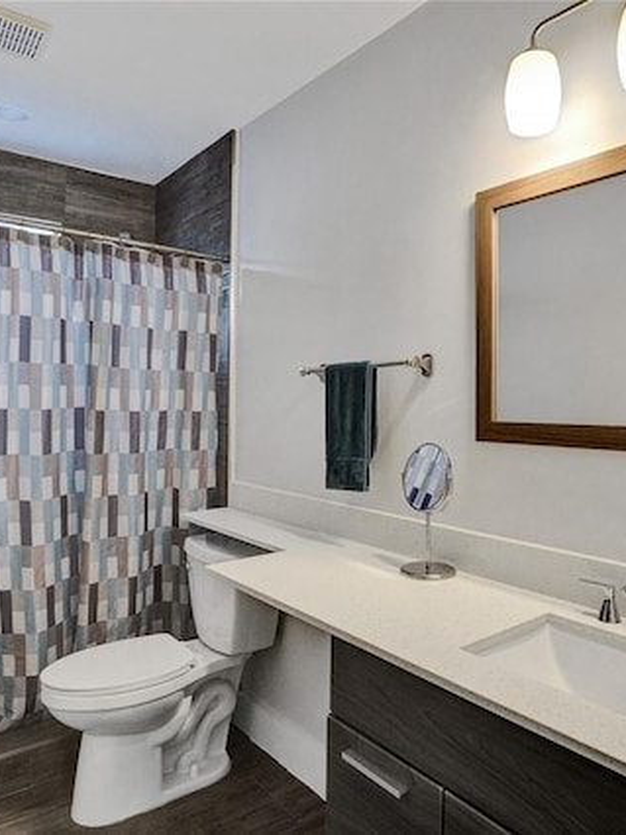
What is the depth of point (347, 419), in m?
1.89
